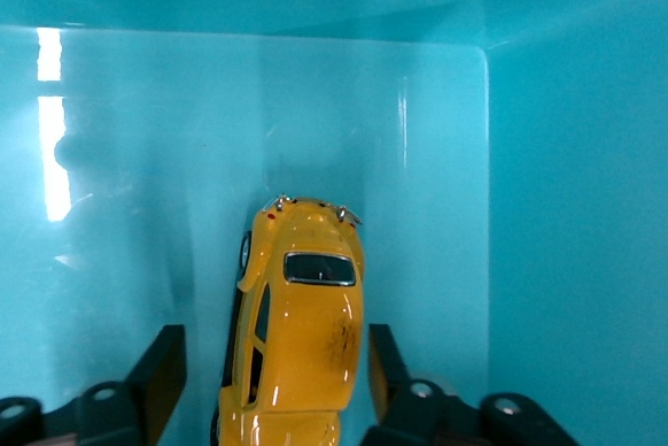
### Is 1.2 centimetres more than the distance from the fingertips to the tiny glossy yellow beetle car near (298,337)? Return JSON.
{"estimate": false}

